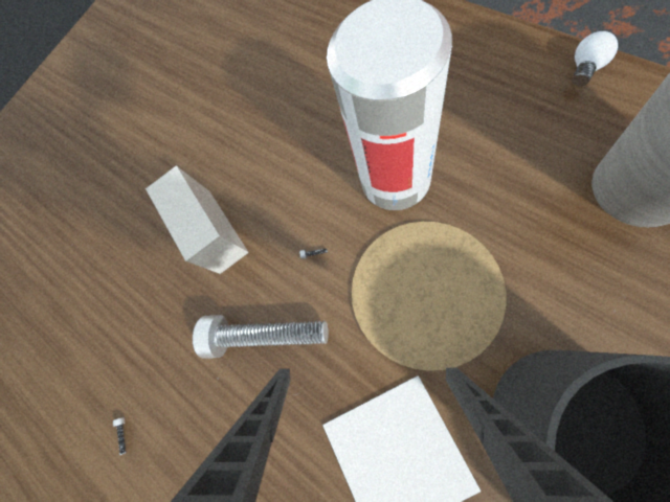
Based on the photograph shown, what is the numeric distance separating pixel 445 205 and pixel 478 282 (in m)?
0.063

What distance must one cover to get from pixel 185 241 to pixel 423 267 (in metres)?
0.169

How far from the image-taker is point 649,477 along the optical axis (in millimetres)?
184

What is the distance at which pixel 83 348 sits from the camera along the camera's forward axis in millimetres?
288

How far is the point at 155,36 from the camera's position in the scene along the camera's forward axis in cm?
36.6

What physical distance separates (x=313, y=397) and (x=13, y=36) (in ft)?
8.872

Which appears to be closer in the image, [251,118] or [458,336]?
[458,336]

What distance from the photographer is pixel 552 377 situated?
158mm

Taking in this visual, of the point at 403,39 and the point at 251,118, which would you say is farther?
the point at 251,118

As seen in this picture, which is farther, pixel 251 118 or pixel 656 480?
pixel 251 118

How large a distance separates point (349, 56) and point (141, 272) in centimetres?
25.0

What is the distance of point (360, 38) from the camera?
0.146 meters

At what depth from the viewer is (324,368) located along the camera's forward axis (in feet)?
0.804

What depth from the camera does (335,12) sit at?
32.6 cm

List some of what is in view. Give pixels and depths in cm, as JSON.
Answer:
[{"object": "bolt", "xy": [221, 335], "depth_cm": 24.4}, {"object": "can", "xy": [392, 94], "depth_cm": 14.0}, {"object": "tile", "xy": [400, 450], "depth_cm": 22.0}, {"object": "coaster", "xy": [428, 296], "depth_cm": 24.0}, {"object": "mug", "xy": [599, 416], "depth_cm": 20.3}, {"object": "block", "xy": [196, 222], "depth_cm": 24.3}]

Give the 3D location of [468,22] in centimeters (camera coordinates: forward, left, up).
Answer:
(29.4, -11.5, 19.6)

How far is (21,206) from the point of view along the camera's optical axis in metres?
0.342

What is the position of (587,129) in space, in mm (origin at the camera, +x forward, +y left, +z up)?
(251, -185, 89)
